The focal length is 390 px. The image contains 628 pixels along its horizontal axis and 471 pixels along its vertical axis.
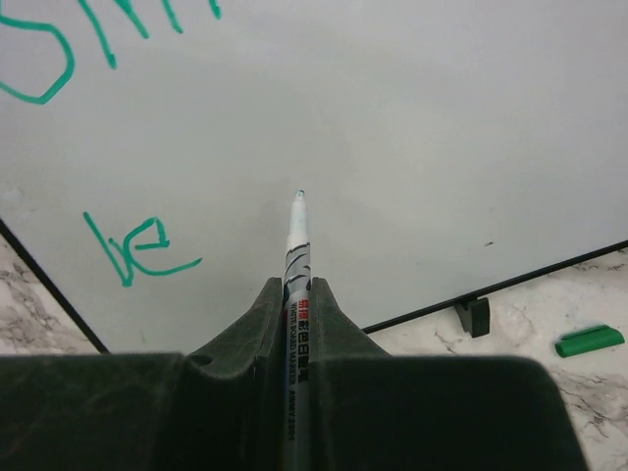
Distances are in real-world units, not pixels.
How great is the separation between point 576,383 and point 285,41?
0.956 feet

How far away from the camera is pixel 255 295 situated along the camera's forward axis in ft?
0.810

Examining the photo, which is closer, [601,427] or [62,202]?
[62,202]

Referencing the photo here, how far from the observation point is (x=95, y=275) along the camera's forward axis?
0.228 metres

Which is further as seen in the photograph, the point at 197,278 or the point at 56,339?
the point at 56,339

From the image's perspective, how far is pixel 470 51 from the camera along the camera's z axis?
19.5cm

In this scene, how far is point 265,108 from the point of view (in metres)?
0.197

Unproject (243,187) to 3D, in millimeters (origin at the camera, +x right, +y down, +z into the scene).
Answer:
(-40, -28, 214)

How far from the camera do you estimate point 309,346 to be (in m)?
0.106

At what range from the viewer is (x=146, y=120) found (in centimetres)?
19.3

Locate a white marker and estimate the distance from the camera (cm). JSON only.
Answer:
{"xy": [296, 246], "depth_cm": 15.1}

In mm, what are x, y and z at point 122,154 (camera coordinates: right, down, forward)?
(-101, -43, 199)

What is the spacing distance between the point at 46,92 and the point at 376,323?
9.06 inches

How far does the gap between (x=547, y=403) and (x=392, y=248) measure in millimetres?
212

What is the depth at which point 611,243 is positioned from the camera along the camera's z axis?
0.260 meters

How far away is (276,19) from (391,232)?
0.132 m

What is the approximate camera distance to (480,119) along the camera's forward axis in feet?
0.694
